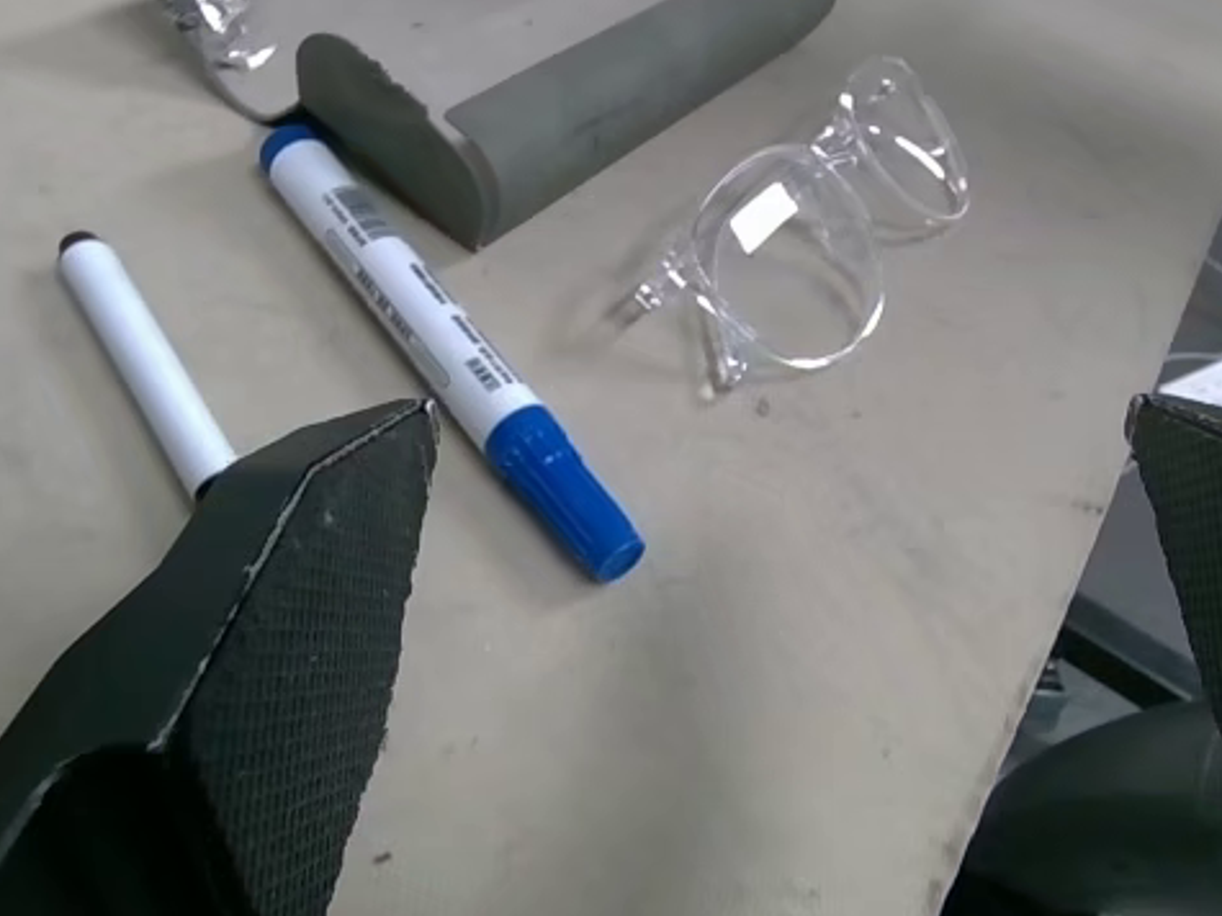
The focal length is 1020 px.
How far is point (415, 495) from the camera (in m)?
0.105
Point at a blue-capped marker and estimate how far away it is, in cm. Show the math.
Location: (466, 369)
Edge pixels: (422, 374), (478, 329)
Span in the image = √((478 − 422)² + (374 − 329)²) = 72 px
True span ≈ 1.1 cm
Distance from the camera = focal length × true span / span in the image = 1020 × 1.1 / 72 = 15.6 cm
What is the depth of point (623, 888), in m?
0.106
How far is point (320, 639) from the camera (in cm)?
7.3
